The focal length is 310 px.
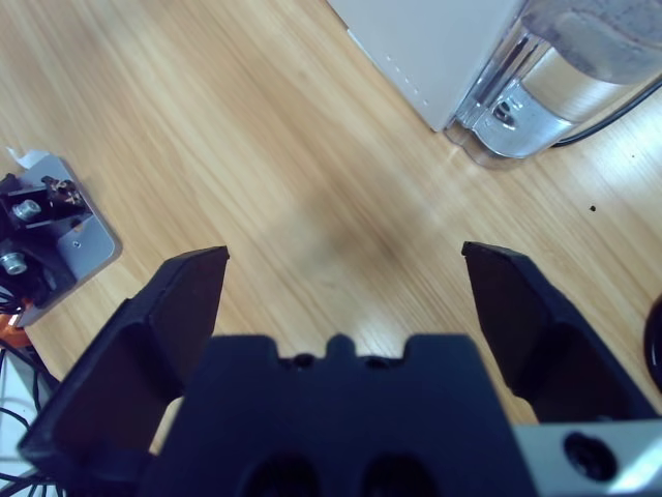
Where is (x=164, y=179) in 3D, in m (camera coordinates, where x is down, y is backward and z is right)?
(-0.071, -0.260, -0.148)

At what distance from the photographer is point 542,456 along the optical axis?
0.044 metres

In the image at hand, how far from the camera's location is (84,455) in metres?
0.056

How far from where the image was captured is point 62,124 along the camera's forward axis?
265 mm

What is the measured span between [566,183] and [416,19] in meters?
0.182

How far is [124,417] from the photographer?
6.9cm

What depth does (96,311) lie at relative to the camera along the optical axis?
0.821 feet

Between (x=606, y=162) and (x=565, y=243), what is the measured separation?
84mm

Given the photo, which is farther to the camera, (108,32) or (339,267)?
(108,32)

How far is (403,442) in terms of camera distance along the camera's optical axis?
42mm

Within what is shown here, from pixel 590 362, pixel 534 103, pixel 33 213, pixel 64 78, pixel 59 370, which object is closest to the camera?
pixel 590 362

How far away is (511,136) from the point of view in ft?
0.717

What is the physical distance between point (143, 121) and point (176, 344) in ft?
0.870

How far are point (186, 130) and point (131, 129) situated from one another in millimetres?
48

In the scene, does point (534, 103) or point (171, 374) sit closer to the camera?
point (171, 374)

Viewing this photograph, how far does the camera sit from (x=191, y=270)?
0.308 feet

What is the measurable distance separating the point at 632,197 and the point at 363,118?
0.242m

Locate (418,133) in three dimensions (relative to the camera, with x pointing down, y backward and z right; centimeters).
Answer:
(-11.2, -26.5, 6.8)

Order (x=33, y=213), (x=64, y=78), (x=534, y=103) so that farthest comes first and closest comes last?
1. (x=64, y=78)
2. (x=33, y=213)
3. (x=534, y=103)

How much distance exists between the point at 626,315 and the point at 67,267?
18.16 inches

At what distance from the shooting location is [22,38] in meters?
0.275

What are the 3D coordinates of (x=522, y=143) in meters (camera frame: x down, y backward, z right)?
(-0.086, -0.220, 0.132)

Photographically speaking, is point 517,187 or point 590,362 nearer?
point 590,362
